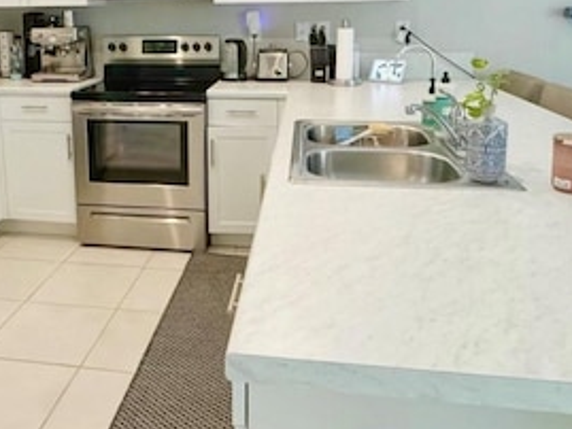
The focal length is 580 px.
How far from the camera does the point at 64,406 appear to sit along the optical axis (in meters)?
2.04

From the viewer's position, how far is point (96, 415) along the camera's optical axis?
2.02 meters

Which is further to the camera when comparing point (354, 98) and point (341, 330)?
point (354, 98)

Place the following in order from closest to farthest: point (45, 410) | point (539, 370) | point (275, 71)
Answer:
point (539, 370) → point (45, 410) → point (275, 71)

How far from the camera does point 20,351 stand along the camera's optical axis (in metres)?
2.31

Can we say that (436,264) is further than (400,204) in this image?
No

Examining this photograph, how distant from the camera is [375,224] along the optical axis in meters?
1.25

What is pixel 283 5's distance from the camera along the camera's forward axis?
3450mm

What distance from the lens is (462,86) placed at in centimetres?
335

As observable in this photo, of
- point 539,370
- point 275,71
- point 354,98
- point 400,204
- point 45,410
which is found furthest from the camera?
point 275,71

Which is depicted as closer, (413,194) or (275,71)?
(413,194)

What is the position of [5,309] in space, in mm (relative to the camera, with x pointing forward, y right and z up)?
(2615, -1319, -436)

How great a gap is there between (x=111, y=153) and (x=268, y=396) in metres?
2.52

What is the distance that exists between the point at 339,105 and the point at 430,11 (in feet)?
4.24

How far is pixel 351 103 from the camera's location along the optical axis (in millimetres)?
2673

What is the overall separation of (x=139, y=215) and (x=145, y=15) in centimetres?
129

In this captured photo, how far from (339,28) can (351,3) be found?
167mm

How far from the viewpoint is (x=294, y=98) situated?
9.07 feet

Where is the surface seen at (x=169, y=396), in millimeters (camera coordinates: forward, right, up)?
(2156, -439, -636)

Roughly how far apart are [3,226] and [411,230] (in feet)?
9.90

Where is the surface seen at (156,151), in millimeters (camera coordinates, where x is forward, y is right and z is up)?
(3157, -742, 360)

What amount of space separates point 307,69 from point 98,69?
4.46ft

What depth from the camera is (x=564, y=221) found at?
1.31 meters
